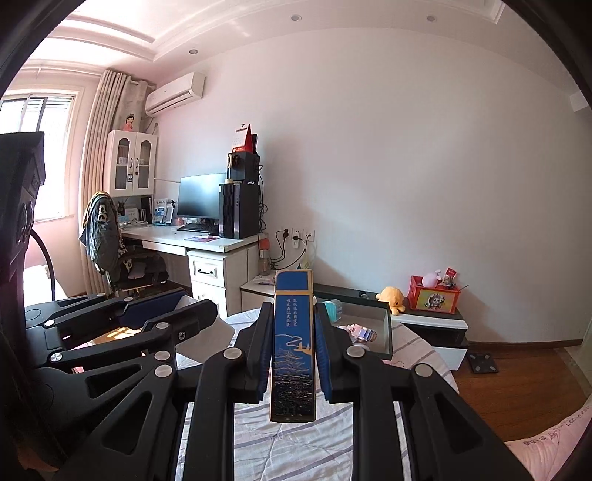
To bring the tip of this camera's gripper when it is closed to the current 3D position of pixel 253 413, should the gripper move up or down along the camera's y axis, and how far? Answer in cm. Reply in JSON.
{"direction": "down", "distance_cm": 20.4}

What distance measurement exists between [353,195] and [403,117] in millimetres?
707

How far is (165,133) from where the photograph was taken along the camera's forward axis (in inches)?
78.69

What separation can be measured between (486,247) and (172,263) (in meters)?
2.91

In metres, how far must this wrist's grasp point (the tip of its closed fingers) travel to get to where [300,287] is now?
0.02

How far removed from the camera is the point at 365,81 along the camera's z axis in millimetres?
1277

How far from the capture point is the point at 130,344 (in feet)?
0.25

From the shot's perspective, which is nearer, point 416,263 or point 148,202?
point 416,263

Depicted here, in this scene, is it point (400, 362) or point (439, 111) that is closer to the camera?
point (400, 362)

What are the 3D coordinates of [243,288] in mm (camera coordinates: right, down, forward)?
(-317, 227, 1466)

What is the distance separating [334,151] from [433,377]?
162.4cm

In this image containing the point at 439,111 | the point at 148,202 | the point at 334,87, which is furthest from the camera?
the point at 148,202

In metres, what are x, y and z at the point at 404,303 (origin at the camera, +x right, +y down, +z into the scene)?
(0.741, 0.331, 1.343)

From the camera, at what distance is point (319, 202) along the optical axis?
1.58 meters

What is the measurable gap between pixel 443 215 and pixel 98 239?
2.45m

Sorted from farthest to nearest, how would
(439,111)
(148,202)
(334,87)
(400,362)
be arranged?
(148,202) > (334,87) > (439,111) > (400,362)

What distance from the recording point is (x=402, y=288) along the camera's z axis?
58.28 inches

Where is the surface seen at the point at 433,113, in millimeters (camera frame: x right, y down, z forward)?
(1013, -1000, 1164)

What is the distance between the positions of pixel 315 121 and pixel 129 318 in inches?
67.57

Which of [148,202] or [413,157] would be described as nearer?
[413,157]

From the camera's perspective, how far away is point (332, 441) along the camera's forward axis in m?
0.23

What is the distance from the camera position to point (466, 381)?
1.01m

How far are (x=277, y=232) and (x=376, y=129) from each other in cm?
105.7

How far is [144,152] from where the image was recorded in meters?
1.95

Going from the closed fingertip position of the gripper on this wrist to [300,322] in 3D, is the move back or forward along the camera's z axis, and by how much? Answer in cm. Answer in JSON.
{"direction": "back", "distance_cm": 2.5}

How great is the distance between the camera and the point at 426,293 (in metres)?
1.23

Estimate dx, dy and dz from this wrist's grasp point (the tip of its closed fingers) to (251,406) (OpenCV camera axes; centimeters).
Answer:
(-6.3, 20.0, 16.3)
